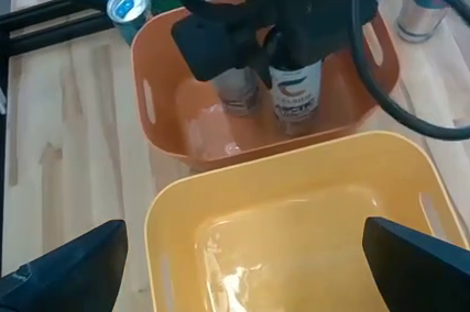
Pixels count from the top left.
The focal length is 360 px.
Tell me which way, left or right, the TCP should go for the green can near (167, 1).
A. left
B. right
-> A
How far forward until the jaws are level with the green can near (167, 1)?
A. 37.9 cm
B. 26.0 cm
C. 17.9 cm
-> A
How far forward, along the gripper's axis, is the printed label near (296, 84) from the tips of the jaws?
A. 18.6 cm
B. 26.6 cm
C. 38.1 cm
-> B
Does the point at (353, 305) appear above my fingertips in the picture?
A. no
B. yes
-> A
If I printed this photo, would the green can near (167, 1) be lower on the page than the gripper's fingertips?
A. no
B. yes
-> A
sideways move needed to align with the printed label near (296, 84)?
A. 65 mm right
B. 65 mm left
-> A
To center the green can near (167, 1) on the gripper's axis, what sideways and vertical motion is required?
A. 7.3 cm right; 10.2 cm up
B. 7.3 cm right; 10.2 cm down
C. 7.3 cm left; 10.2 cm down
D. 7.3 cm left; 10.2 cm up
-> D
